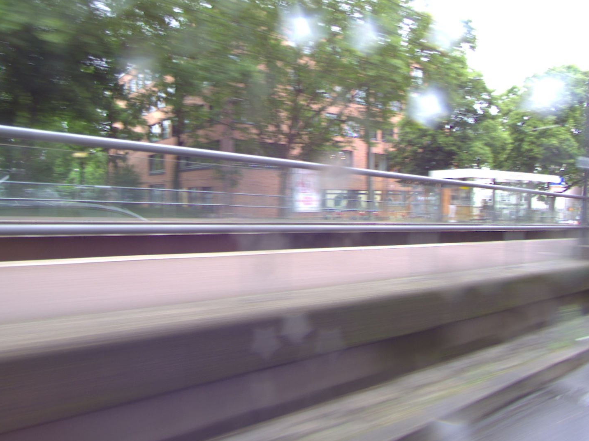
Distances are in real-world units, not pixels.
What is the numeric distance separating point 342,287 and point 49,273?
2613mm

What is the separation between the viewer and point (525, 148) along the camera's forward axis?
133 feet

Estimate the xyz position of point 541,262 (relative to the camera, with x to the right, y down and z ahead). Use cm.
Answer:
(329, 55, 575)

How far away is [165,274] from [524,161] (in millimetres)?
47036

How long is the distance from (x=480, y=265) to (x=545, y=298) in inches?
33.5

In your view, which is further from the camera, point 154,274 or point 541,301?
point 541,301

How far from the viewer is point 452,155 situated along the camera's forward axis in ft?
102

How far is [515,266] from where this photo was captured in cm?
535

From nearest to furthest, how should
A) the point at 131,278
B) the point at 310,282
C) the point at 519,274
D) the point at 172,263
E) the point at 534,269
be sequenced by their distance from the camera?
the point at 131,278 < the point at 310,282 < the point at 172,263 < the point at 519,274 < the point at 534,269

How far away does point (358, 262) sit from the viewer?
5090 millimetres

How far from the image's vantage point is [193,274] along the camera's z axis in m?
3.70

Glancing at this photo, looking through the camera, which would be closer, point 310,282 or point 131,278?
point 131,278

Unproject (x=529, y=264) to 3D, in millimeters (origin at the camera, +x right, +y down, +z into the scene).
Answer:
(3038, 552, 5565)

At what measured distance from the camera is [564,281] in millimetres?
5497

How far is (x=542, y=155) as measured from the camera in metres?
41.7

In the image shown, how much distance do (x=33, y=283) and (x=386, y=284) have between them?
296cm

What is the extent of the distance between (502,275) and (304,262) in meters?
2.14

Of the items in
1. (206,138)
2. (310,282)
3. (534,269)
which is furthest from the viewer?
(206,138)

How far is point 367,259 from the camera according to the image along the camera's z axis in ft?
17.4

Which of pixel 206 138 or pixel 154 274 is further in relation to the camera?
pixel 206 138

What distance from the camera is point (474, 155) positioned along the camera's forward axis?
33.1m

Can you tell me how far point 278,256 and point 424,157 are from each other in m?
30.5

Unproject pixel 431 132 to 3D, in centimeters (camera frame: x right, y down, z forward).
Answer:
(1036, -645, 3188)
